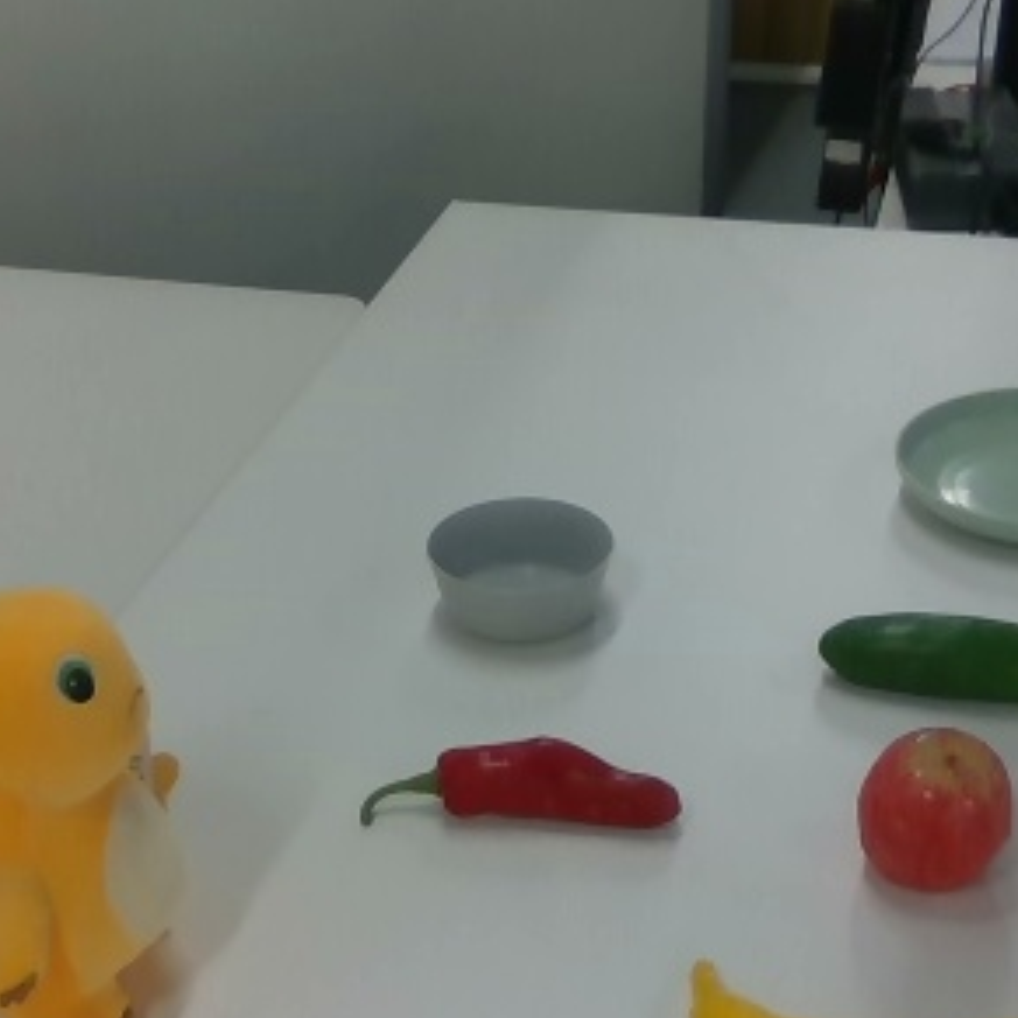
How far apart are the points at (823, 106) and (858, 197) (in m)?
0.057
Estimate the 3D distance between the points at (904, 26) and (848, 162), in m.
0.066
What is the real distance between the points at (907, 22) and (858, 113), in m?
0.057
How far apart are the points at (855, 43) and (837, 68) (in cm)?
1.3
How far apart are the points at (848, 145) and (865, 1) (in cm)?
6.8
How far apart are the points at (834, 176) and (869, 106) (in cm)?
4.6
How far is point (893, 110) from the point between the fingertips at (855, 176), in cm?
4.9
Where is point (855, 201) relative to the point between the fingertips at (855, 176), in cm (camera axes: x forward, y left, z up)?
-4.3, 1.1, -2.4
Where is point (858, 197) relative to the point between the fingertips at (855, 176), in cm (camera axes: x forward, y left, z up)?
-4.5, 0.9, -2.3
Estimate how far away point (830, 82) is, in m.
0.979
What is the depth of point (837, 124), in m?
0.986
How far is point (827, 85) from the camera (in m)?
0.980
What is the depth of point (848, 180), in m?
1.015
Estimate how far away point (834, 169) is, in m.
1.015
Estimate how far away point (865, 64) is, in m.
0.970
